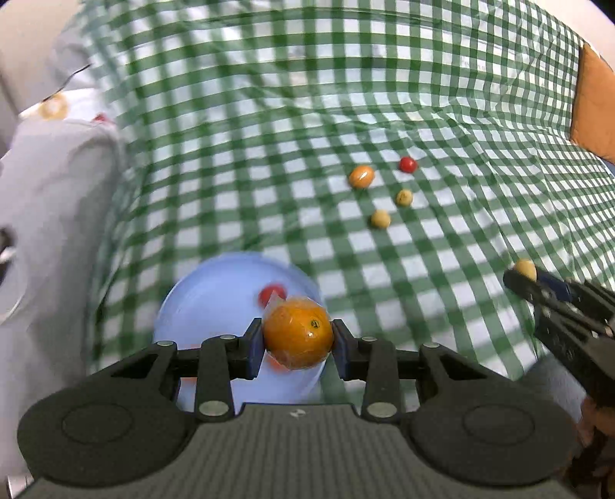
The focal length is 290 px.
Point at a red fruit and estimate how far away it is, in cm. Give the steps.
Pixel: (276, 288)
Opposite edges: (258, 299), (285, 288)
Size in pixels = √((285 − 258)² + (299 − 288)²) = 29 px
Real size ≈ 3.3 cm
Distance = focal length × real size / size in pixels = 290 × 3.3 / 29 = 33.0 cm
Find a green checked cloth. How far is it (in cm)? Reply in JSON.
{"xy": [248, 109], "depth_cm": 50.5}
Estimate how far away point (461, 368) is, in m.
0.076
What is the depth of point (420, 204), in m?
0.428
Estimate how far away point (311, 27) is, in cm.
42.5
